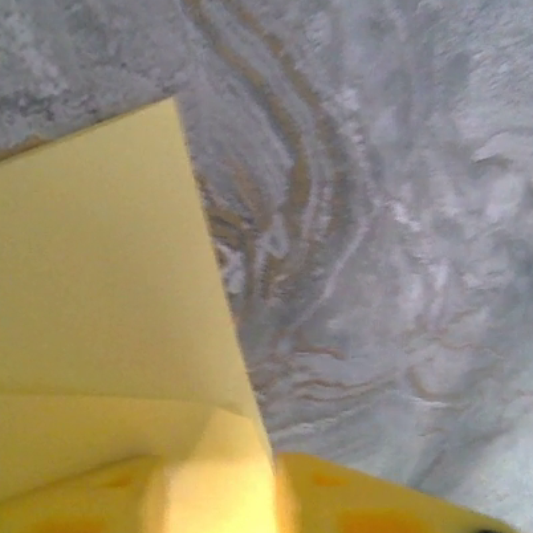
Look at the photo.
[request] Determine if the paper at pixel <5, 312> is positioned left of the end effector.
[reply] yes
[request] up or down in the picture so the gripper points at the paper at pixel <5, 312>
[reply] up
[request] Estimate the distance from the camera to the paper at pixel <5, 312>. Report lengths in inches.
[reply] 2.7
